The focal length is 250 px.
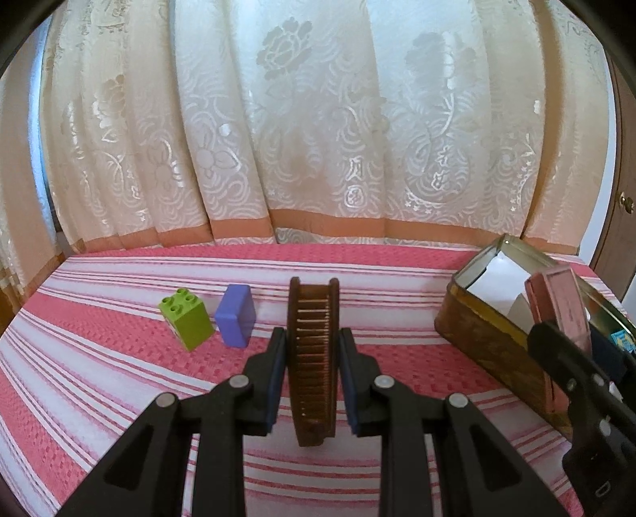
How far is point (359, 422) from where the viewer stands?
0.207 feet

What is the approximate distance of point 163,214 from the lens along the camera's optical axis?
1.003ft

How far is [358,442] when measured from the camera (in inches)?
4.75

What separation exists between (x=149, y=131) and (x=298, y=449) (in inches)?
14.22

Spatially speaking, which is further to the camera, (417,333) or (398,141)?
(398,141)

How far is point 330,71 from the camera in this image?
212 millimetres

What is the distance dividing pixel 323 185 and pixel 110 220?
362mm

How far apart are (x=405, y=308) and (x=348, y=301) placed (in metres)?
0.06

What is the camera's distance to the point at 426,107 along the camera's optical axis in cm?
23.8

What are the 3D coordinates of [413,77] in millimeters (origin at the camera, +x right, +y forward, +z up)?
(116, 222, 220)

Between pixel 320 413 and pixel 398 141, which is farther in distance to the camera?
pixel 398 141

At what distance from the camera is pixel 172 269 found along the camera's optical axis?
286mm

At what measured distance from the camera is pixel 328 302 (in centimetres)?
11.2

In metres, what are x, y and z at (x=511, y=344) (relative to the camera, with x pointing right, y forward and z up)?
(0.145, 0.133, -0.061)

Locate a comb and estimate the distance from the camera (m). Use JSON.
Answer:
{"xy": [313, 352], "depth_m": 0.106}

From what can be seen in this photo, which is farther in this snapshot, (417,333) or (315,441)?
(417,333)

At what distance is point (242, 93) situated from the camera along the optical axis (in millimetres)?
258

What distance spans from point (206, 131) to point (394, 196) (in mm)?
251
